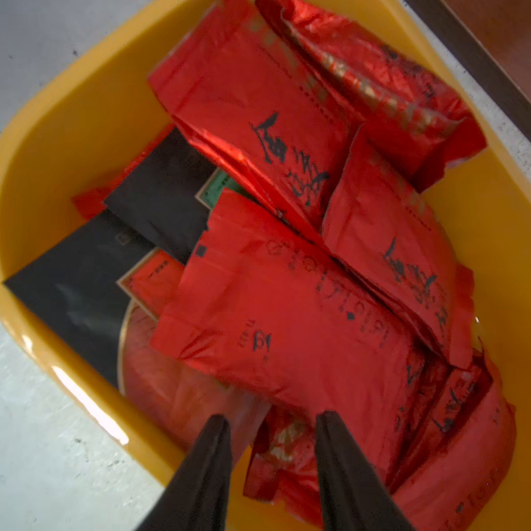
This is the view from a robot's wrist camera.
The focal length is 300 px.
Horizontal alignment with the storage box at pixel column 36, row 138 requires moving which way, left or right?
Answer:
left
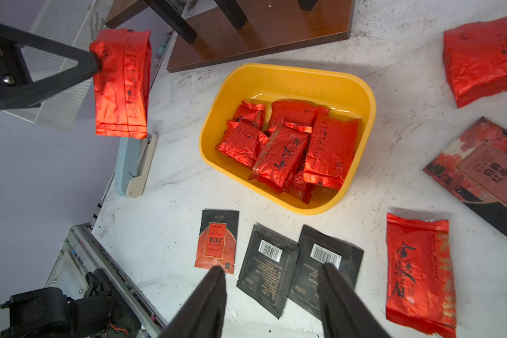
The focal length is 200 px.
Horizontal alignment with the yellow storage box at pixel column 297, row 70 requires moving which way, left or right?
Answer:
right
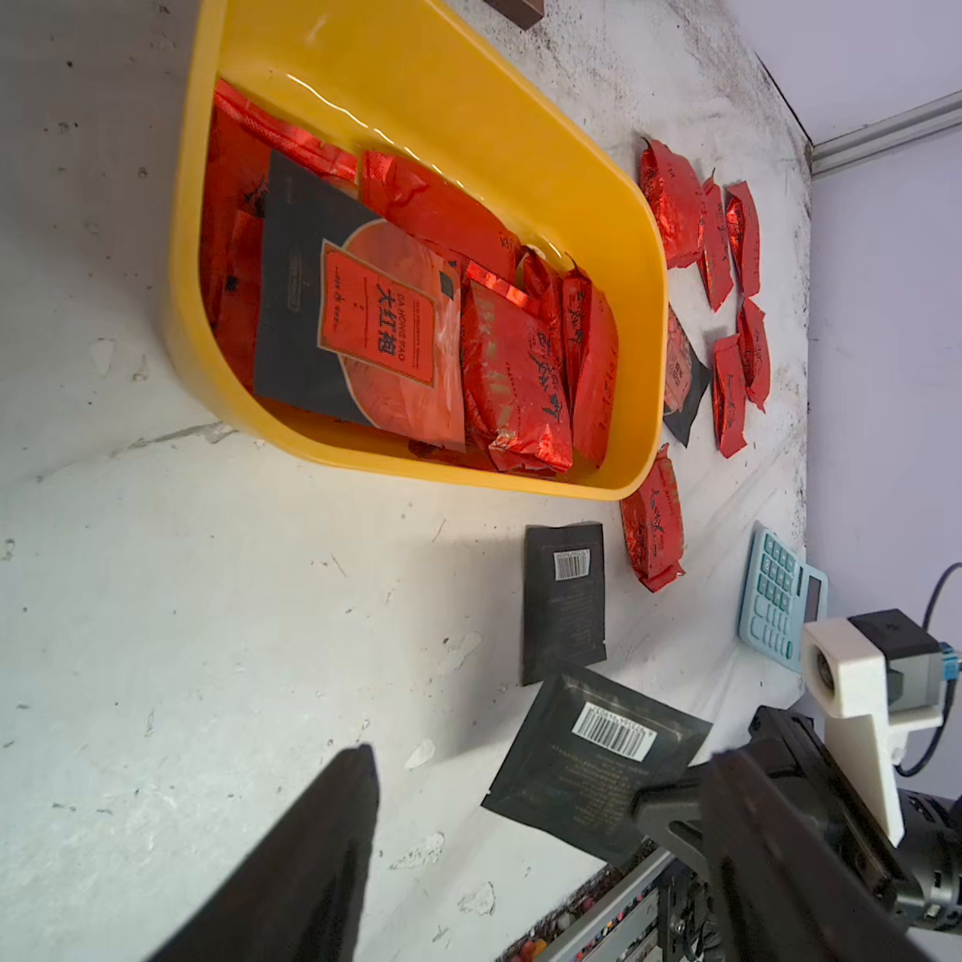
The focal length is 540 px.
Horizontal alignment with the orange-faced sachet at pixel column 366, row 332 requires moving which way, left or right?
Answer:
left
